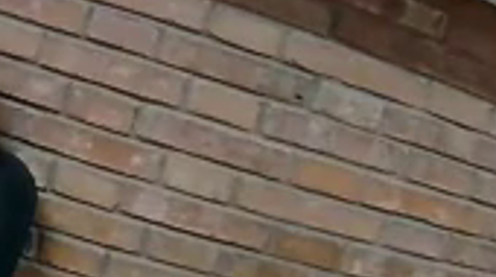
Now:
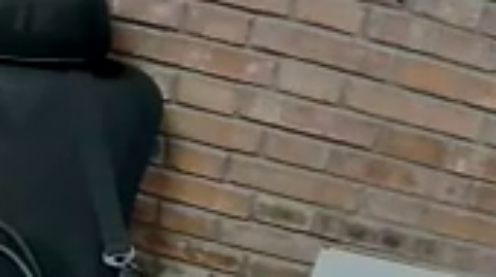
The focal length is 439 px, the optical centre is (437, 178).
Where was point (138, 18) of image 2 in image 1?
[17, 95]
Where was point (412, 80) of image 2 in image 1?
[308, 180]
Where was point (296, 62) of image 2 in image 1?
[184, 156]
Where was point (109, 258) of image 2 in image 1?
out of view
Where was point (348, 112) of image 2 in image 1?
[239, 212]
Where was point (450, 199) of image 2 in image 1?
out of view
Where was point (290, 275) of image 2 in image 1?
out of view
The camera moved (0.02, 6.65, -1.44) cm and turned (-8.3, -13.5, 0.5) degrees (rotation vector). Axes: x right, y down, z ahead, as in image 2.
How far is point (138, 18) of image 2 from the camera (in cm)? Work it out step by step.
In image 1: (17, 95)
Lens distortion: too large to triangulate
Depth ≈ 64.6 cm
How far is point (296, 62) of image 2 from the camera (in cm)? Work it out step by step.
In image 1: (184, 156)
Lens distortion: too large to triangulate
Depth ≈ 69.5 cm
